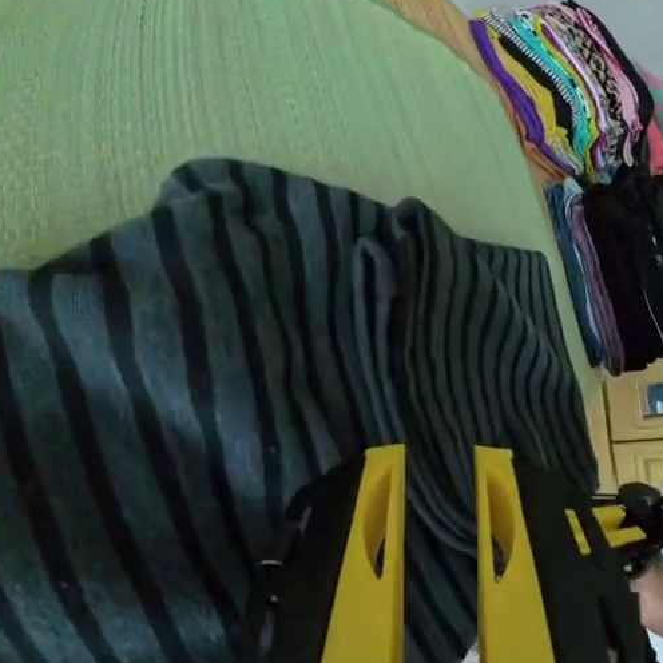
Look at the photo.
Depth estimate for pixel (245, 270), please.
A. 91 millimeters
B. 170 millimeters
B
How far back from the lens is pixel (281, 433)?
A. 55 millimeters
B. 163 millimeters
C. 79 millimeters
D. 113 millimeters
B
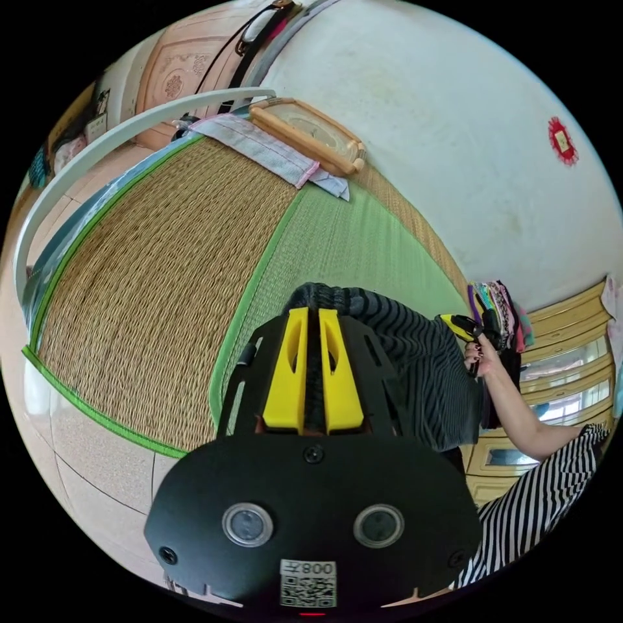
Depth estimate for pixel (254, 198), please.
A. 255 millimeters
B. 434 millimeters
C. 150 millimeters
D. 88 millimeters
A
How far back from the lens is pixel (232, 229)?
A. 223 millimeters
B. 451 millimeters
A
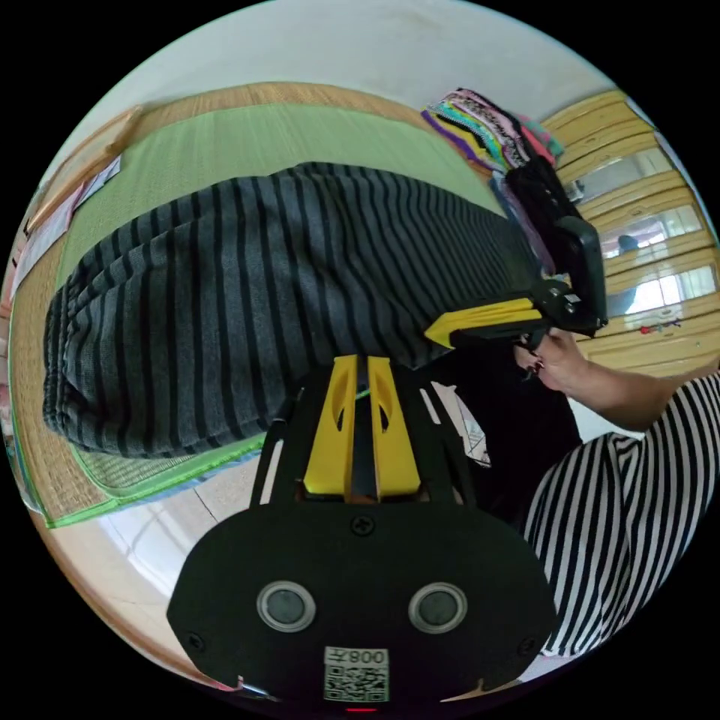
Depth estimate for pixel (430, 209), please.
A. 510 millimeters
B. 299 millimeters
B
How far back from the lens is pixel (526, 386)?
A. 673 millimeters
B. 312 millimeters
B
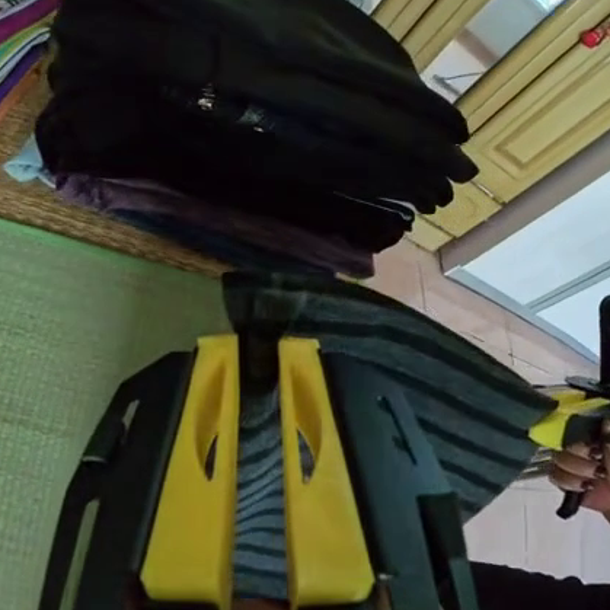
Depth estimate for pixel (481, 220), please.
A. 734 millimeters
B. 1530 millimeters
B
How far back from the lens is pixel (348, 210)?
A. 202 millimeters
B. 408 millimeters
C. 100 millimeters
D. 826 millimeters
B
